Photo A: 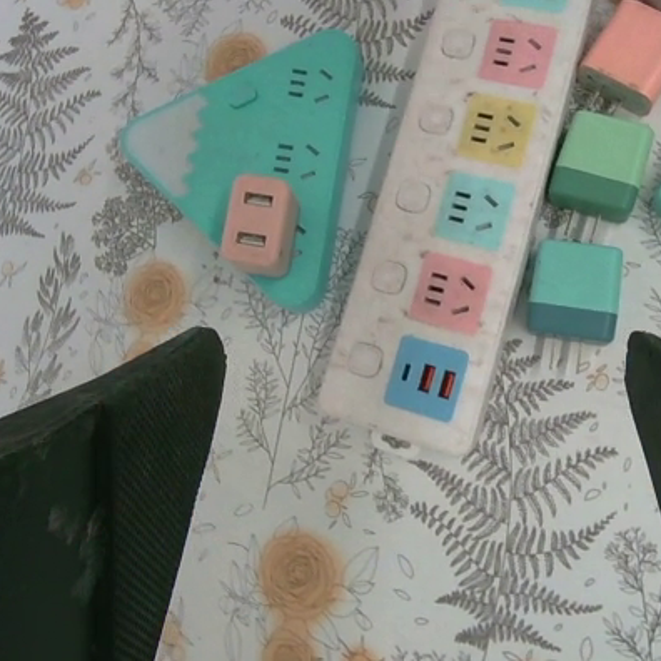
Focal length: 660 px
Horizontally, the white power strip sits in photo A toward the right.
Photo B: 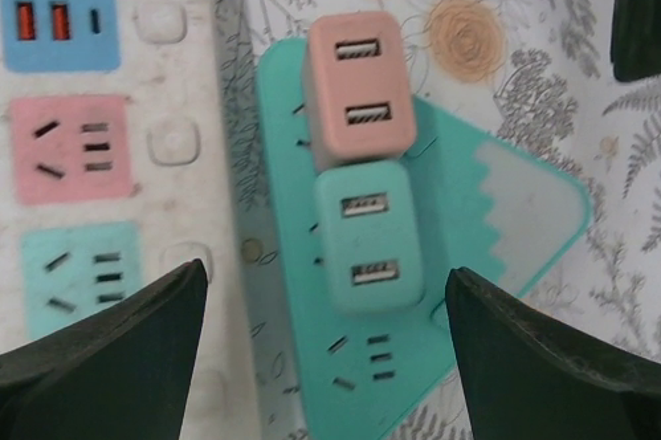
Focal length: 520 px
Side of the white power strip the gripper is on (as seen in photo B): right
